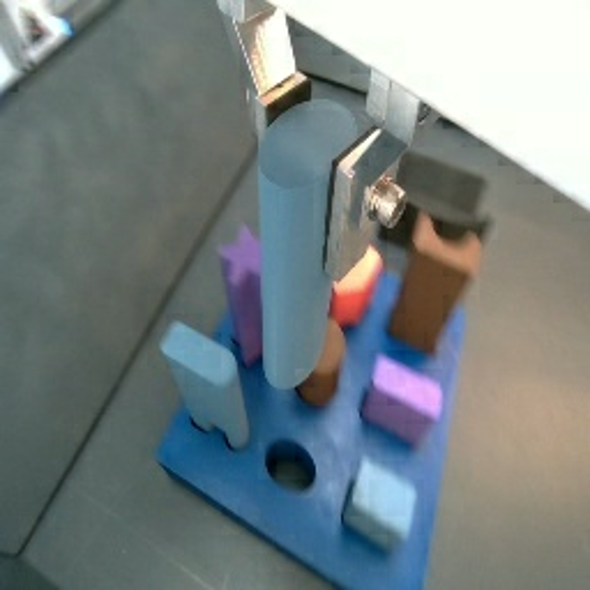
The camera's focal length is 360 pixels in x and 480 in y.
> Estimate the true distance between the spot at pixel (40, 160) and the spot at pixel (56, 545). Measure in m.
0.274
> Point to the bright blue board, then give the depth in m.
(231, 478), 0.303 m
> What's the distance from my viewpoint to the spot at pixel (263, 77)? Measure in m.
0.130
